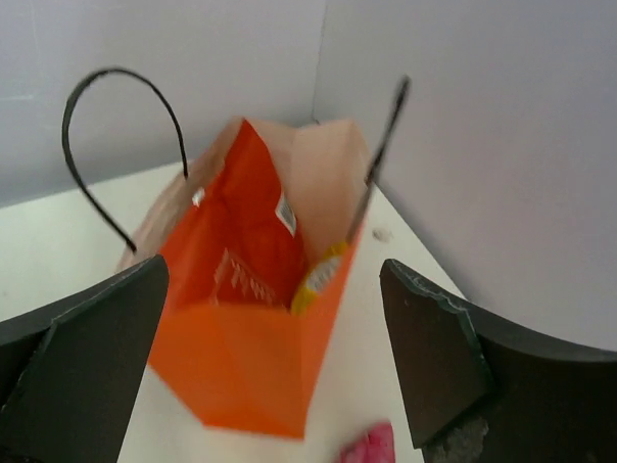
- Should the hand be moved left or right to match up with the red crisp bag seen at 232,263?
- left
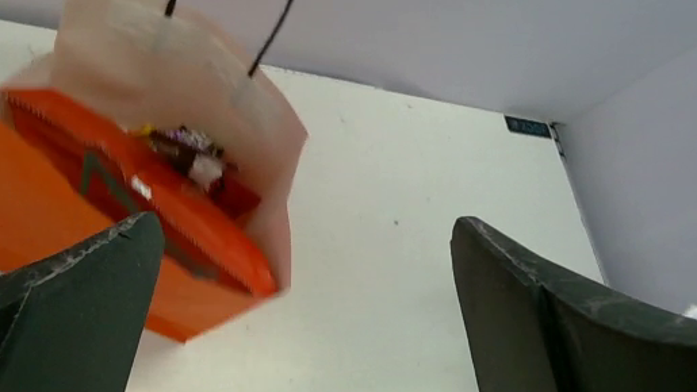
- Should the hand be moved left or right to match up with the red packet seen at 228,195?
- left
